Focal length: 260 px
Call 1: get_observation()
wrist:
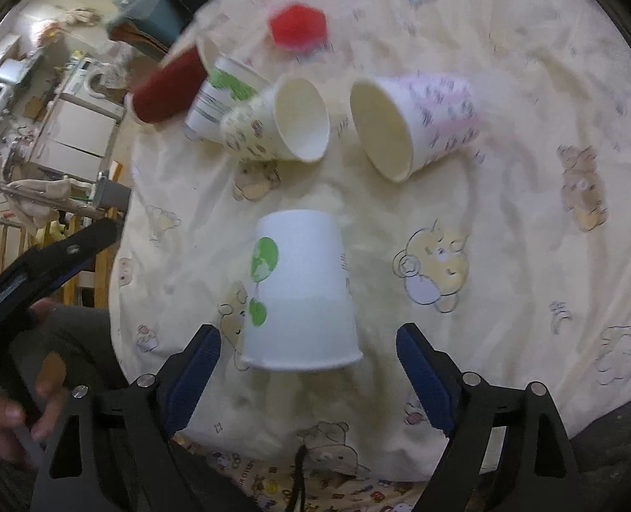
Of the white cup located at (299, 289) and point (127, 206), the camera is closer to the white cup located at (299, 289).
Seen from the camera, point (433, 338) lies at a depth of 14.2 cm.
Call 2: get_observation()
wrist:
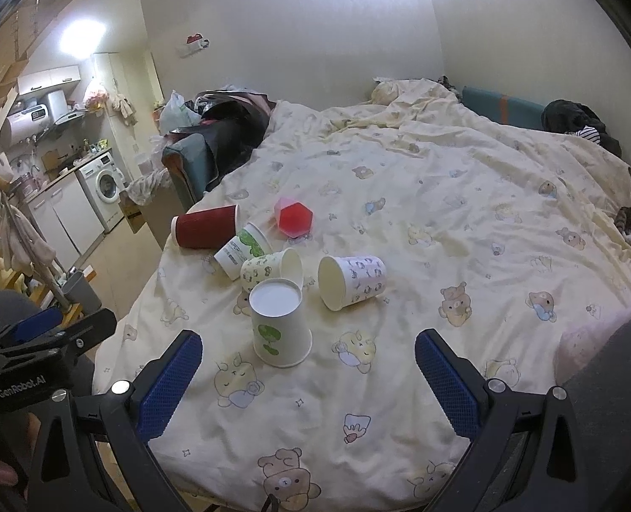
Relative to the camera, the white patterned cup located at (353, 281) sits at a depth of 29.7 cm.
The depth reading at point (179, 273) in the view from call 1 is 22.1 cm.
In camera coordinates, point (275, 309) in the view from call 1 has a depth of 12.0 cm.
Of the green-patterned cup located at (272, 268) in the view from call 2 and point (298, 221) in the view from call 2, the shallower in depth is the green-patterned cup located at (272, 268) in the view from call 2.
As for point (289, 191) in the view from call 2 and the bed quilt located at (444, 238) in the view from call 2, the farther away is point (289, 191) in the view from call 2.
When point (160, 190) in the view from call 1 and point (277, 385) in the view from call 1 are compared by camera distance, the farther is point (160, 190) in the view from call 1.
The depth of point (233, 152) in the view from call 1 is 19.9 cm.
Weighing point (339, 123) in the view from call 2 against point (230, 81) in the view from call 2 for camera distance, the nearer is point (339, 123) in the view from call 2.
